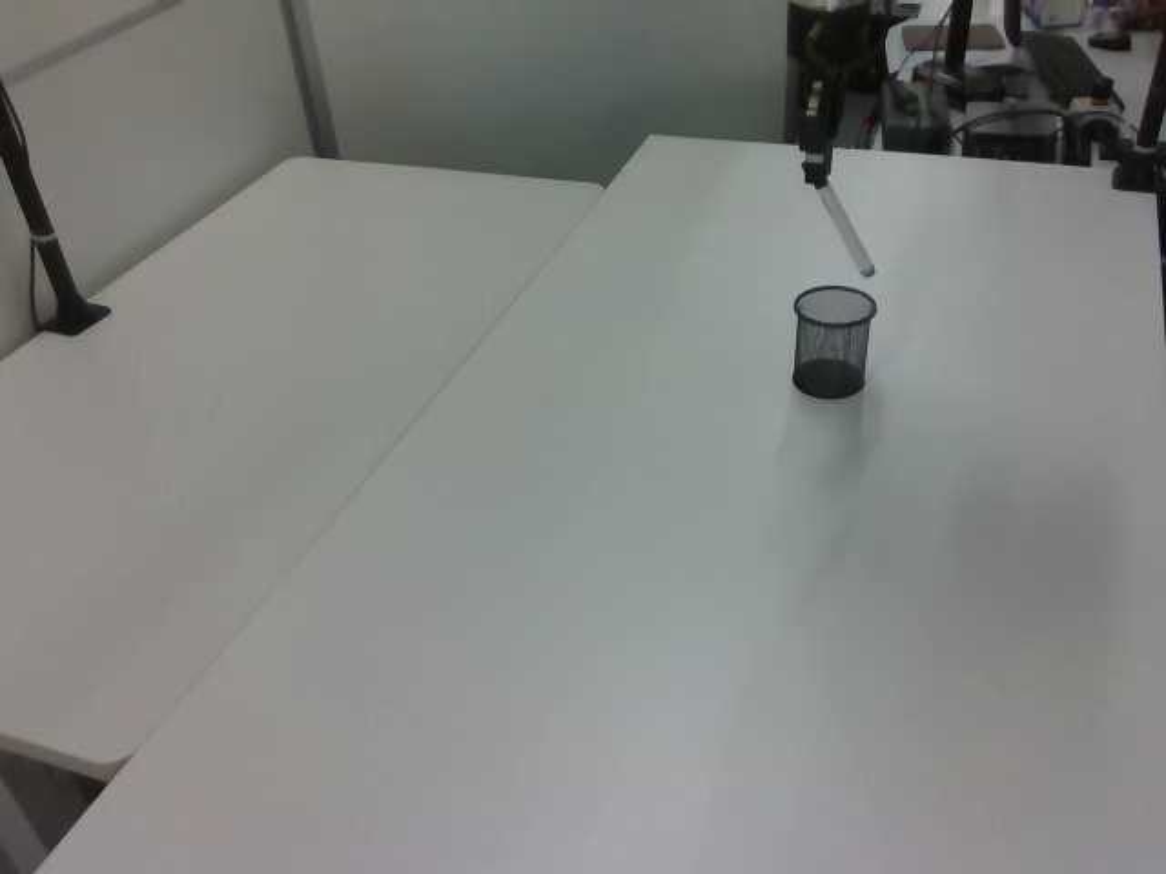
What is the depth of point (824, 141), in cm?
105.7
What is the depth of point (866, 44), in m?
1.030
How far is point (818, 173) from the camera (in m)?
1.109
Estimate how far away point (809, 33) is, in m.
1.012
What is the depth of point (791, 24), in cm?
102.8
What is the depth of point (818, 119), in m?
1.031
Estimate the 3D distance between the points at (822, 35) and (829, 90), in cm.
5.2
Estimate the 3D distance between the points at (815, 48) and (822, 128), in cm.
7.2
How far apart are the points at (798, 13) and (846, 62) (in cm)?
6.2
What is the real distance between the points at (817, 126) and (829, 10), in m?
0.102
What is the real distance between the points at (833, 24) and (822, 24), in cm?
2.0
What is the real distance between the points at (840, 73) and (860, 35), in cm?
6.0
